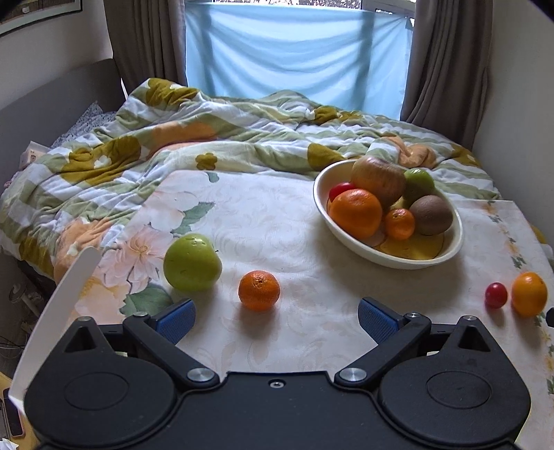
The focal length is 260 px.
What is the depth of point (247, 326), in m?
0.212
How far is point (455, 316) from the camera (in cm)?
21.1
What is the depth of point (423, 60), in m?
0.914
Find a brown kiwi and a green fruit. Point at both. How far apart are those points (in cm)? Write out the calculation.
Brown kiwi: at (433, 216), depth ≈ 26.1 cm
Green fruit: at (191, 261), depth ≈ 20.9 cm
Offset in the image plane ≈ 25.9 cm
Depth offset = 26.1 - 20.9 = 5.2 cm
Straight-line distance = √(offset in the image plane² + depth offset²) = √(25.9² + 5.2²) = 26.4 cm
